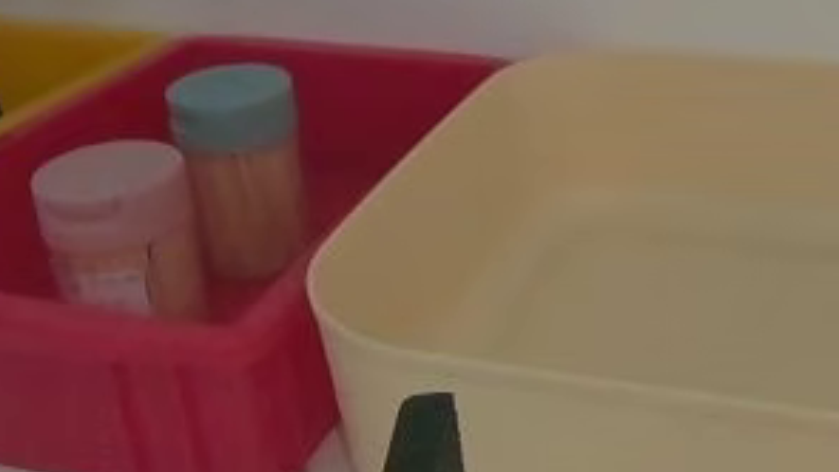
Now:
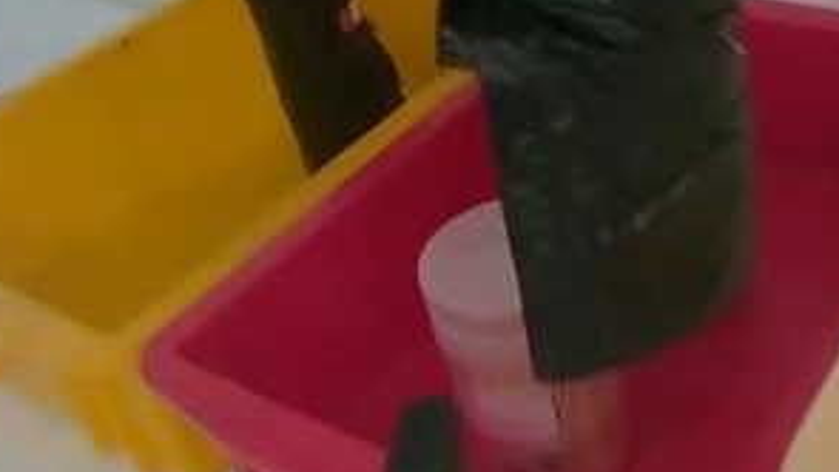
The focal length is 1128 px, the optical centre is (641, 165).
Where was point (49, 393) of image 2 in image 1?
out of view
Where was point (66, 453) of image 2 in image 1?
out of view
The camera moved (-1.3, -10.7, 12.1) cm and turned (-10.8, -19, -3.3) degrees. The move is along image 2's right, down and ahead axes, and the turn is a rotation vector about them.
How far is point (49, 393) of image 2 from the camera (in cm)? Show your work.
In image 1: out of view, so can't triangulate
Depth by eye ≈ 37.6 cm
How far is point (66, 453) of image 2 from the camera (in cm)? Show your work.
In image 1: out of view, so can't triangulate
Depth by eye ≈ 37.8 cm
